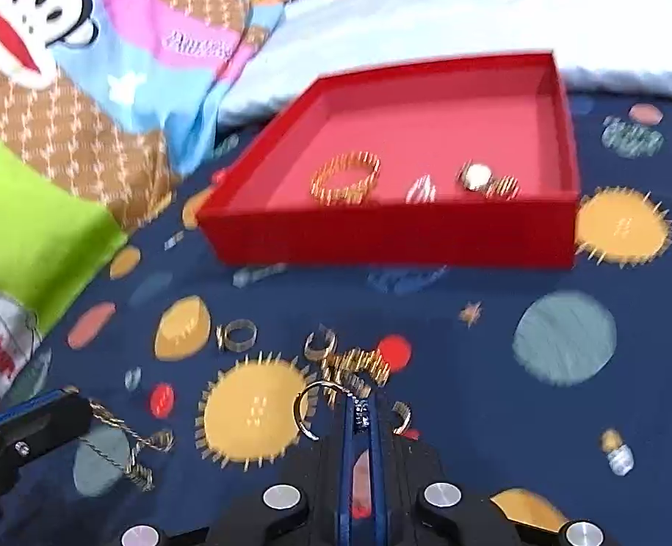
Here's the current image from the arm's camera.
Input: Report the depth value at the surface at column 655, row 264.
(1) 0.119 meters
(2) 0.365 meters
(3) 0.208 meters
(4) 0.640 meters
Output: 3
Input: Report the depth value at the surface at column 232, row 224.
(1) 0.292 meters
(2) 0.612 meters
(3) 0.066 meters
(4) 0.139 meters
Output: 1
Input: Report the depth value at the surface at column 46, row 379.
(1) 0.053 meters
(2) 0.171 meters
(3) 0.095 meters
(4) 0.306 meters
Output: 4
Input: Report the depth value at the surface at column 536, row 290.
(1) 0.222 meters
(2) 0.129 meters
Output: 1
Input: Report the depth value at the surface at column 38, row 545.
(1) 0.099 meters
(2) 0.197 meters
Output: 2
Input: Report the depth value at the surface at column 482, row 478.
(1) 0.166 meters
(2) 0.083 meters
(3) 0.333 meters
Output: 1
